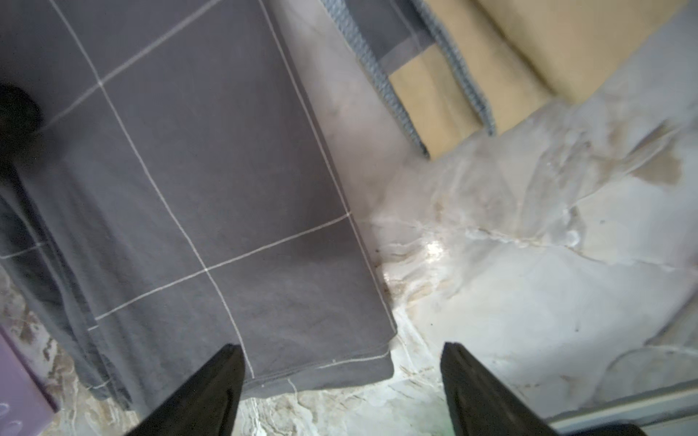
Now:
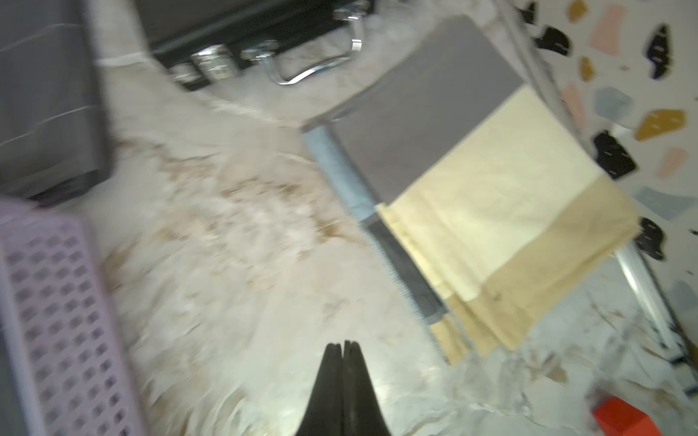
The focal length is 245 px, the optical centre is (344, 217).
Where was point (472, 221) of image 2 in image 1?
out of view
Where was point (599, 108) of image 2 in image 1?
out of view
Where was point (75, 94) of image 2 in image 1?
out of view
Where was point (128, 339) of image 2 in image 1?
out of view
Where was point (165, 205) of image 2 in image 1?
out of view
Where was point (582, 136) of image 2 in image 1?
out of view
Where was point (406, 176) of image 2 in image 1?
out of view
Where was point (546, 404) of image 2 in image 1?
[616, 226]
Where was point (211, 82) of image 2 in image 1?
out of view
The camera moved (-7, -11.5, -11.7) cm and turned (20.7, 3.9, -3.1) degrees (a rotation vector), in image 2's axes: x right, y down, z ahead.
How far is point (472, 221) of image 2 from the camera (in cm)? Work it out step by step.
Same point in image 1: out of view, so can't triangulate
Depth by eye ≈ 23.9 cm
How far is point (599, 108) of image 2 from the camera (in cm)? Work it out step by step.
Same point in image 1: out of view, so can't triangulate
Depth by eye ≈ 28.3 cm
